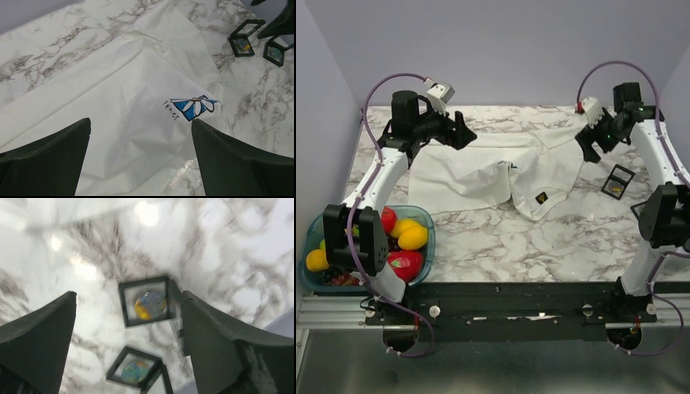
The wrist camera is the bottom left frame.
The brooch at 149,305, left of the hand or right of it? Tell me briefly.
Right, as far as I can tell.
